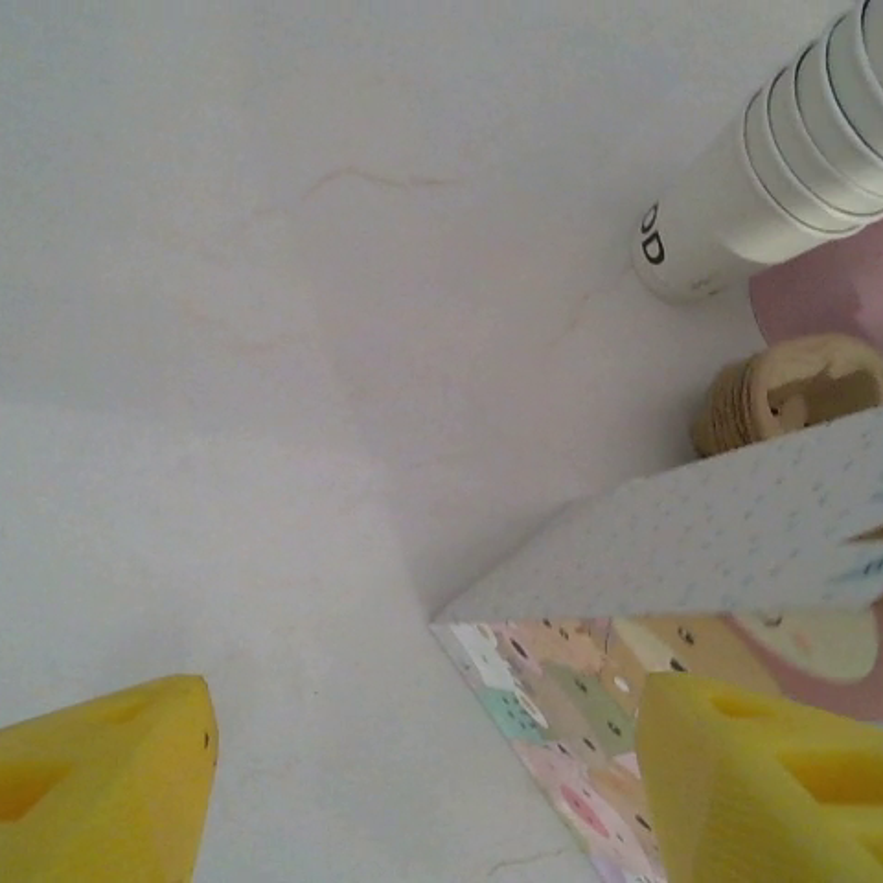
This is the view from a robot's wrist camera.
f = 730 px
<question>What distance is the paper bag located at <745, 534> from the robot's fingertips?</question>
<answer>133 mm.</answer>
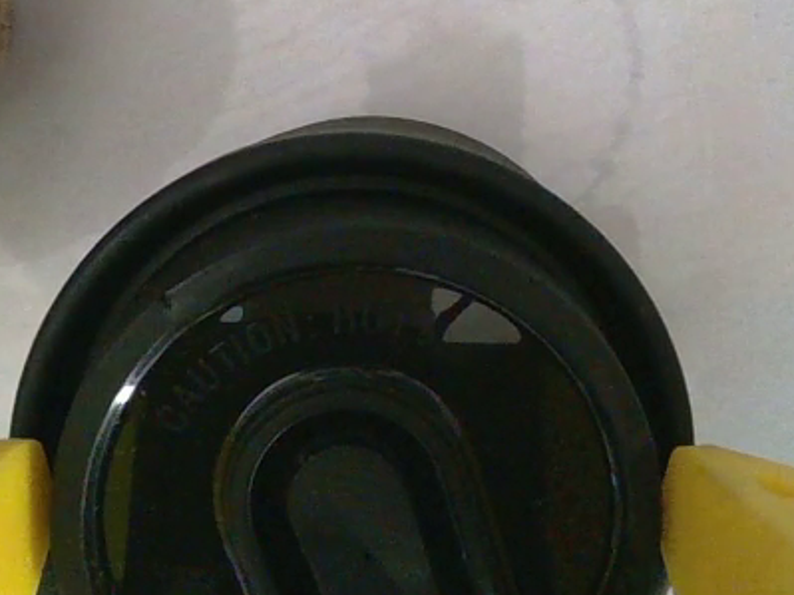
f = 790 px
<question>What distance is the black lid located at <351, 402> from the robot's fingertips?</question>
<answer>17 mm.</answer>
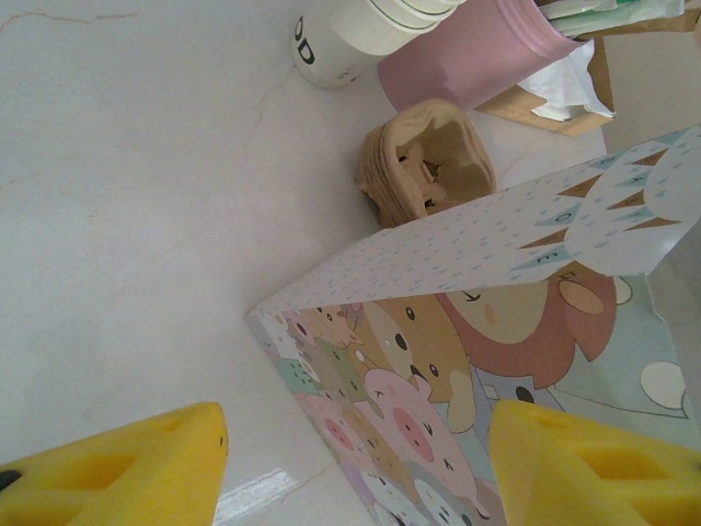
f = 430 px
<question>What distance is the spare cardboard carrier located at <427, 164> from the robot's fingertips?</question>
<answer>319 mm.</answer>
